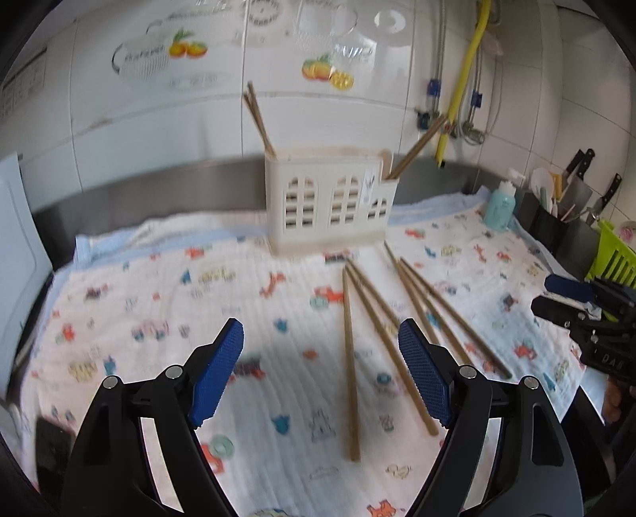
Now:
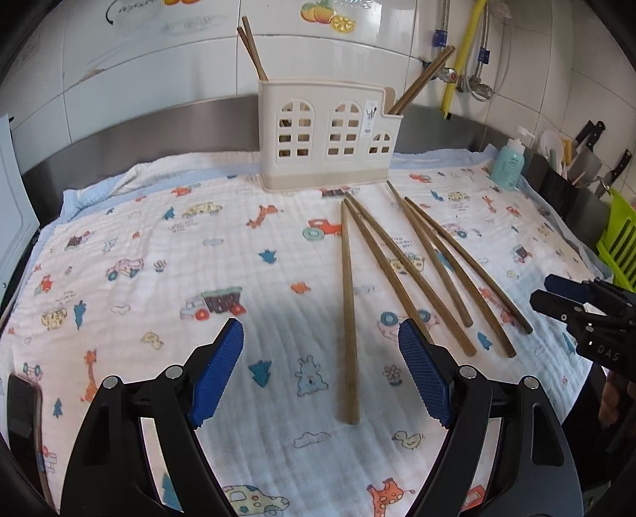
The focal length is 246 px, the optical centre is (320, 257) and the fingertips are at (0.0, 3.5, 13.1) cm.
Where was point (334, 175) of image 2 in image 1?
[336, 241]
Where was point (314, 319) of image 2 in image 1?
[321, 380]
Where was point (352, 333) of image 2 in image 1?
[353, 390]
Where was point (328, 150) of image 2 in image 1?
[330, 219]
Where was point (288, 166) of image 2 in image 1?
[294, 235]
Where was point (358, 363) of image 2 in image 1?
[358, 412]
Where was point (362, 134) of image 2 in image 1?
[361, 202]
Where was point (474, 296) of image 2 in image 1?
[459, 351]
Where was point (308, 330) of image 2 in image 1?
[317, 389]
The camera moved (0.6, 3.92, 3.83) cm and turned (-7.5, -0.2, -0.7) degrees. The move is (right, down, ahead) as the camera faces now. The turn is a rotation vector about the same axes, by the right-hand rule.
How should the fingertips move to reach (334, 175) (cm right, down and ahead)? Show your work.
In image 1: (336, 241)
Lens distortion: too large to triangulate
Depth by eye ≈ 31.7 cm
Right of the camera ≈ 1.8 cm
Down from the camera ≈ -10.9 cm
From the fingertips = (right, down, depth) − fingertips = (1.8, -10.9, 31.7) − (0.0, 3.5, 13.1) = (1.8, -14.4, 18.6) cm
Would closing now pinch that exact spot? no
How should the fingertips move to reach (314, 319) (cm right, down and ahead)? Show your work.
In image 1: (321, 380)
Lens distortion: too large to triangulate
Depth by eye ≈ 17.8 cm
Right of the camera = (x − centre x) × depth ÷ focal length = (314 − 320) × 17.8 ÷ 246 = -0.4 cm
Down from the camera = (y − centre y) × depth ÷ focal length = (319 − 257) × 17.8 ÷ 246 = 4.5 cm
From the fingertips = (right, down, depth) − fingertips = (-0.4, 4.5, 17.8) − (0.0, 3.5, 13.1) = (-0.4, 1.0, 4.7) cm
Would closing now pinch that exact spot? no
